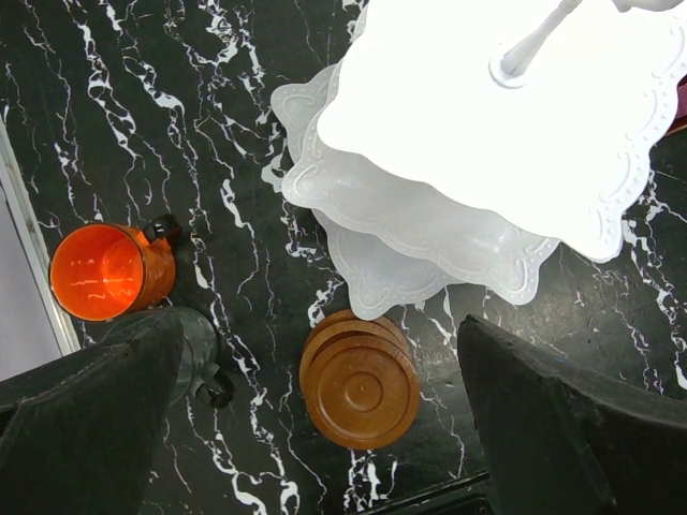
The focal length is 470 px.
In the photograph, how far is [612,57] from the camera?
8.66 inches

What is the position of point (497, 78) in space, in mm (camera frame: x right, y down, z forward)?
(72, -84, 221)

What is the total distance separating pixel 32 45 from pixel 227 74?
215 millimetres

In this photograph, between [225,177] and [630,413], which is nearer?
[630,413]

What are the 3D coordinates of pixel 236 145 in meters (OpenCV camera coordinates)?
(-0.111, -0.116, 0.477)

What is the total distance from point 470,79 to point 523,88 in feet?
0.083

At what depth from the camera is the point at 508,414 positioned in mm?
108

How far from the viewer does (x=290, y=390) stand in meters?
0.476

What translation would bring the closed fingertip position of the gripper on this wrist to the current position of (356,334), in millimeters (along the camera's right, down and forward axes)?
(21, 55, 302)

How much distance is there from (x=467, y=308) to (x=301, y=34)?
1.079 feet

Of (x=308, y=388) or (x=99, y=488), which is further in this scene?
(x=308, y=388)

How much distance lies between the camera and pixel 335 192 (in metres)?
0.333

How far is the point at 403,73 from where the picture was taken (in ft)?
0.710

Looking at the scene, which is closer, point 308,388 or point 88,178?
point 308,388

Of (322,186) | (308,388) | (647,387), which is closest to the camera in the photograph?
(322,186)

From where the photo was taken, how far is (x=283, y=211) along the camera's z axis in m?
0.477

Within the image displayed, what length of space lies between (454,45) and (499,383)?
16.9 cm

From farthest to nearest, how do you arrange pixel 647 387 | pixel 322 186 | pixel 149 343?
1. pixel 647 387
2. pixel 322 186
3. pixel 149 343

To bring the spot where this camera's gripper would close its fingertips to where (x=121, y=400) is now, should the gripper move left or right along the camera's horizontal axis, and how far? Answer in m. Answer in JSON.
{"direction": "left", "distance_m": 0.042}

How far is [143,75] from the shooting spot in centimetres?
47.9

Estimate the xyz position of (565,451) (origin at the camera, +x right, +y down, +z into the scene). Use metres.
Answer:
(0.039, 0.034, 0.083)

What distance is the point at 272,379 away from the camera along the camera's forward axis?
476 mm

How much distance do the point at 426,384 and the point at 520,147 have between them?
0.314m

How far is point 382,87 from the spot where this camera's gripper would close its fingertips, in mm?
120

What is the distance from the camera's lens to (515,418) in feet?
0.340

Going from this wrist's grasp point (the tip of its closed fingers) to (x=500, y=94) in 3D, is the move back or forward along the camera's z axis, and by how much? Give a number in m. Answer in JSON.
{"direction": "forward", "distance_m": 0.072}

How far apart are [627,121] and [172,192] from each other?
40.4 centimetres
